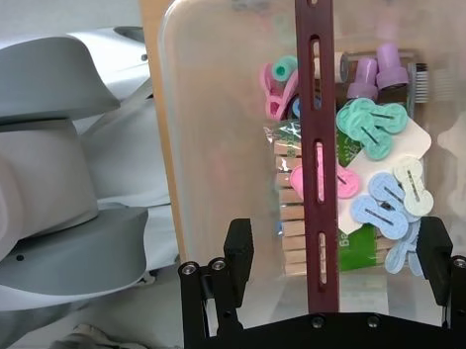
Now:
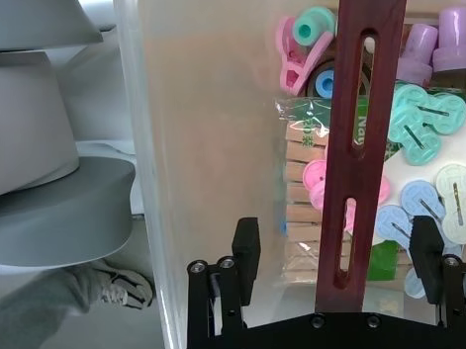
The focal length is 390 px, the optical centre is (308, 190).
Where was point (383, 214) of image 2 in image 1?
[357, 202]
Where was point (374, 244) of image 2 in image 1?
[353, 230]
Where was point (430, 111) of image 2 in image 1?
[380, 116]
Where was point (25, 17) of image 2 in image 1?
[64, 89]
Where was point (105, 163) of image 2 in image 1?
[120, 210]
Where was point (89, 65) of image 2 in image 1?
[103, 133]
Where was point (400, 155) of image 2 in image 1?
[363, 153]
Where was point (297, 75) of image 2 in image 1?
[278, 105]
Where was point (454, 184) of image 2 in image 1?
[408, 171]
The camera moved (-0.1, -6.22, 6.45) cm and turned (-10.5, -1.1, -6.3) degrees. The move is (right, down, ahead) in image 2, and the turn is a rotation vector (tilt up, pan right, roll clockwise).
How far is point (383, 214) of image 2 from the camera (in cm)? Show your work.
In image 1: (357, 202)
Lens distortion: small
Without the rotation = (357, 202) rotated by (10.5, 1.1, 6.3) degrees = (367, 136)
Parallax in y = 136 - 214 = -78 px
Pixels from centre = 136 - 190 = -54 px
Depth = (focal length * move down - pixels from centre * move ahead) / parallax = (390 * (-6.22) - (-54) * 6.45) / (-78) = (-2425.8 - (-348.3)) / (-78) = -2077.5 / (-78) = 26.6 cm
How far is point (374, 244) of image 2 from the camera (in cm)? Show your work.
In image 1: (353, 230)
Lens distortion: small
Without the rotation = (353, 230) rotated by (10.5, 1.1, 6.3) degrees = (360, 164)
Parallax in y = 164 - 244 = -80 px
Pixels from centre = 164 - 190 = -26 px
Depth = (focal length * move down - pixels from centre * move ahead) / parallax = (390 * (-6.22) - (-26) * 6.45) / (-80) = (-2425.8 - (-167.7)) / (-80) = -2258.1 / (-80) = 28.2 cm
